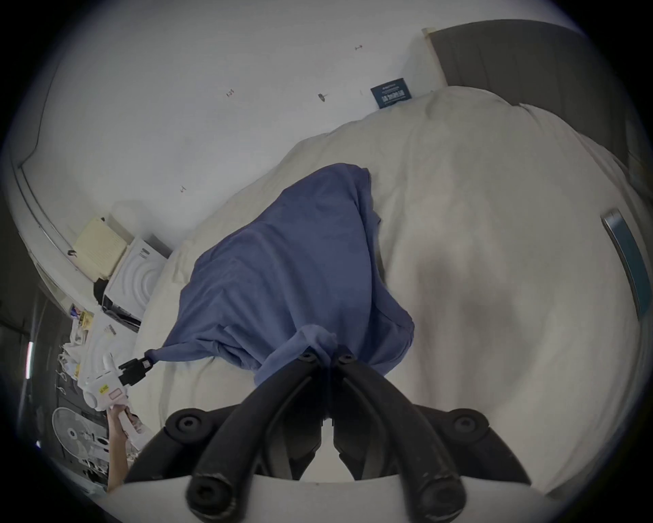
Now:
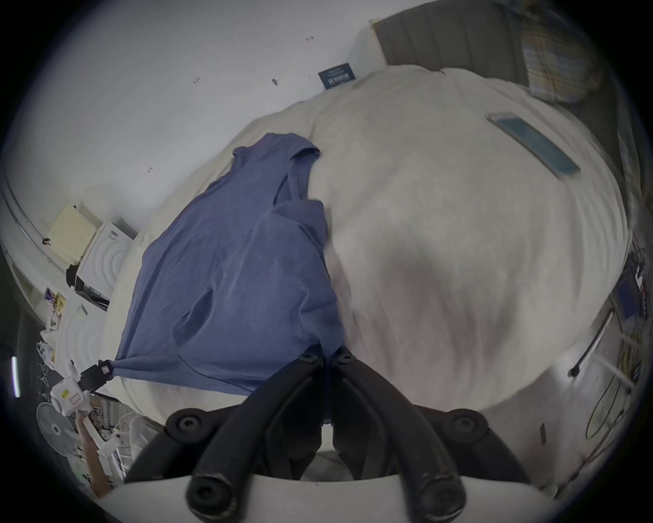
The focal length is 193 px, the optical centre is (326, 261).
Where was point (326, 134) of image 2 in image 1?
[436, 215]
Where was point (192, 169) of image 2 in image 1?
[230, 192]
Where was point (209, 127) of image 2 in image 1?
[248, 148]
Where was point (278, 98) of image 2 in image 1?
[326, 117]
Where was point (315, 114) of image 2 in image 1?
[397, 159]
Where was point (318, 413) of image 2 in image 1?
on the gripper
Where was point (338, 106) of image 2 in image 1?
[428, 154]
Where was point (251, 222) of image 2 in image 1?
hidden
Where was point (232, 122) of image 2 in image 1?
[274, 143]
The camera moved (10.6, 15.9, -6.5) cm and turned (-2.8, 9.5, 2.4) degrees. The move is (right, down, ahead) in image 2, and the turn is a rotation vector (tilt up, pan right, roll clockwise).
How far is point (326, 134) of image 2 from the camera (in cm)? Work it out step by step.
Same point in image 1: (436, 215)
Lens distortion: too large to triangulate
Estimated depth ≈ 31.3 cm
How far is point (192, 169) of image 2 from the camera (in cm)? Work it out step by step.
Same point in image 1: (230, 192)
Lens distortion: too large to triangulate
Estimated depth ≈ 95.5 cm
